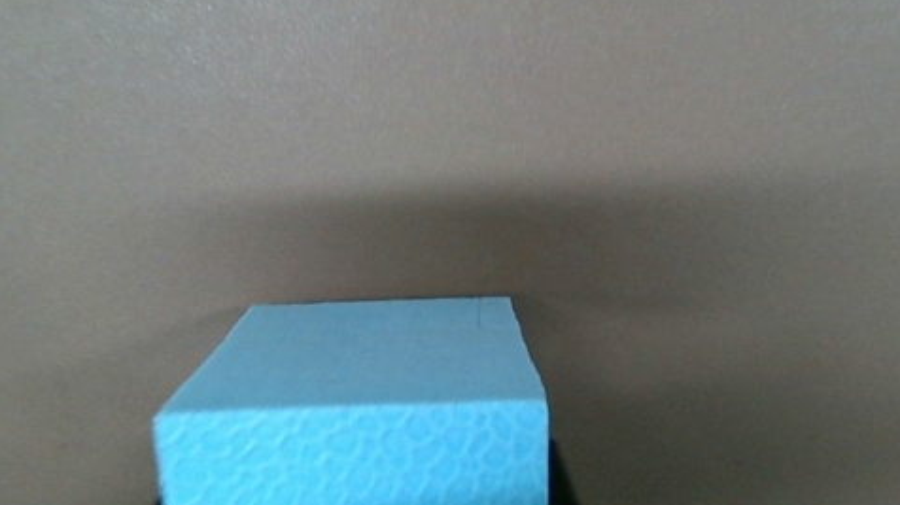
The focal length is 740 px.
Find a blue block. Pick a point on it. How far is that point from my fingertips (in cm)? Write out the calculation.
Where the fingertips would meet: pixel (379, 470), depth ≈ 16.4 cm
Blue block: pixel (354, 477), depth ≈ 11.5 cm
Forward = object depth − fingertip depth = 11.5 − 16.4 = -4.9 cm
Right of the fingertips ≈ -0.1 cm
Down from the fingertips ≈ -1.7 cm
Total distance = √(forward² + right² + down²) = √((-4.9)² + (-0.1)² + (-1.7)²) = 5.2 cm
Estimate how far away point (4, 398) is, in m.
0.18
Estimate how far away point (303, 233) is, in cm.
17.4
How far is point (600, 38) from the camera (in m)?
0.17
